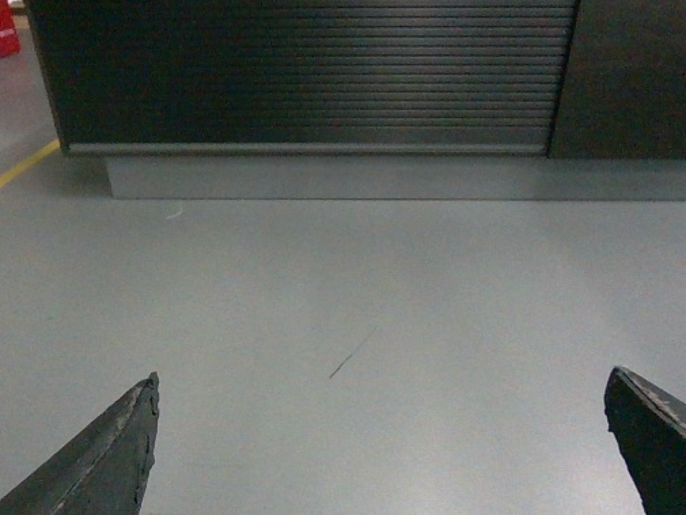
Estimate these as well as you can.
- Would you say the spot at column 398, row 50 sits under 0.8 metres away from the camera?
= No.
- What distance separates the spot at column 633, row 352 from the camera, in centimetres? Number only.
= 105.0
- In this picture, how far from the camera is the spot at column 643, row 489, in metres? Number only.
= 0.087
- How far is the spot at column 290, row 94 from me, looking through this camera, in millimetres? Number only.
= 1508
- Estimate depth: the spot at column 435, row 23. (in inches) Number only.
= 56.0
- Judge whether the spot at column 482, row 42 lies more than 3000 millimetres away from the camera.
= No.
